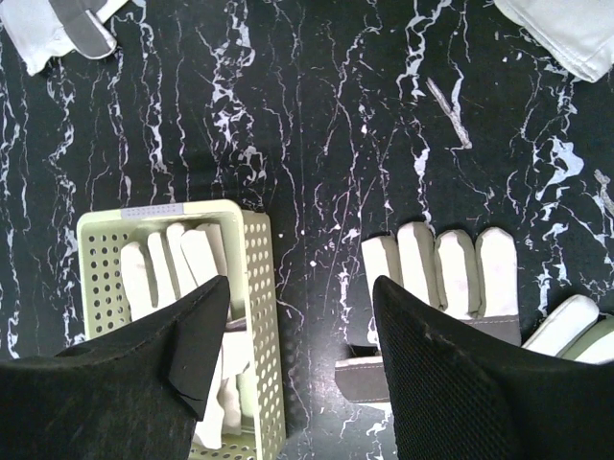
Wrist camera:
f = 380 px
[request] If the robot turned its wrist camera as little as possible so that the fabric @ x=574, y=29 ended up dead centre, would it turn right or left?
a) left b) right
[reply] b) right
[request] Starting from the middle of the photo, should the arm slide right or left to avoid the basket @ x=106, y=230?
a) left b) right
[reply] b) right
[request] Going by the picture, should the basket @ x=106, y=230 be shifted right or left to make it more off-centre?
a) left b) right
[reply] a) left
